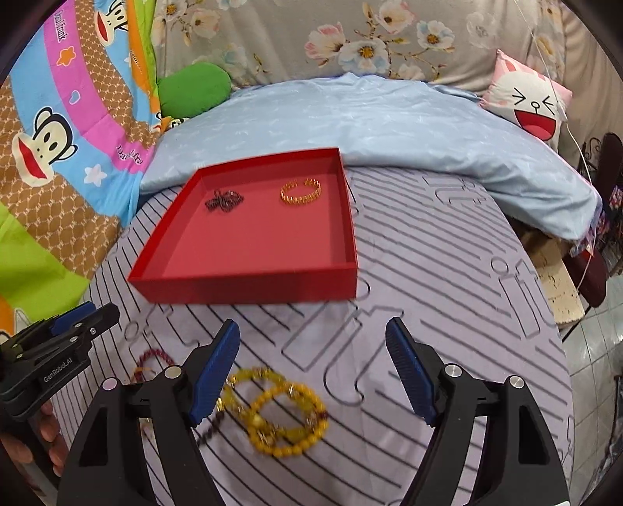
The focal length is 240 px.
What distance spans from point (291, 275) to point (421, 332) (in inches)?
4.82

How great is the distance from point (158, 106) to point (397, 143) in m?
0.866

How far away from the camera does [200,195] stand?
1.200ft

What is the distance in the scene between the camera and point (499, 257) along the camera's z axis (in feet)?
0.739

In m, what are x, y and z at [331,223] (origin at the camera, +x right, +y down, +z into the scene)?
(0.023, -0.048, 0.292)

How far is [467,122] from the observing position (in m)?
0.478

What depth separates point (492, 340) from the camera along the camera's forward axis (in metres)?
0.168

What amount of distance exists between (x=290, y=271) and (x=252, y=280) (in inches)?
1.35

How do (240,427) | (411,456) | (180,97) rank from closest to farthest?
(411,456) < (240,427) < (180,97)

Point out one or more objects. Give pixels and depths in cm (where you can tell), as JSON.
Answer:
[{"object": "dark bead chain", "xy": [225, 201]}, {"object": "gold bangle", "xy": [301, 191]}, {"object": "red tray", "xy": [249, 286], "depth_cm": 20.1}, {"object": "light blue quilt", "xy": [370, 116], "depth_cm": 47.8}, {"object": "tiled floor", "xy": [595, 350]}]

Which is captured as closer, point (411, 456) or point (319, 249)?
point (411, 456)

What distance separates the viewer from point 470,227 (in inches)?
10.33

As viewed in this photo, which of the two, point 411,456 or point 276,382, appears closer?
point 411,456

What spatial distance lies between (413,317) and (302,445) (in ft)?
0.469

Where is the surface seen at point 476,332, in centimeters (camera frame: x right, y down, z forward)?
(14.9, 6.4, 17.7)

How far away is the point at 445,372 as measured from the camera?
69 mm

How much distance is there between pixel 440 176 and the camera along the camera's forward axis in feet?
1.148

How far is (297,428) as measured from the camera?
0.494 ft
